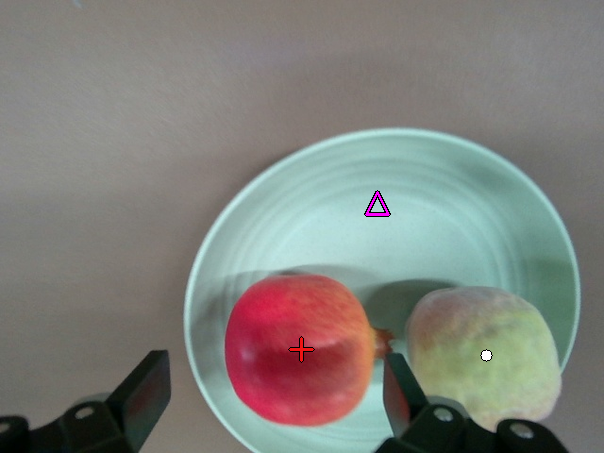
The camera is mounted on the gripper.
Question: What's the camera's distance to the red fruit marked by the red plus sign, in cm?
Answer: 16.2 centimetres

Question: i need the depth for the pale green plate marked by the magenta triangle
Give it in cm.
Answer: 21.5 centimetres

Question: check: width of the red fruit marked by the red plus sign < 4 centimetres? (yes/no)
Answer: no

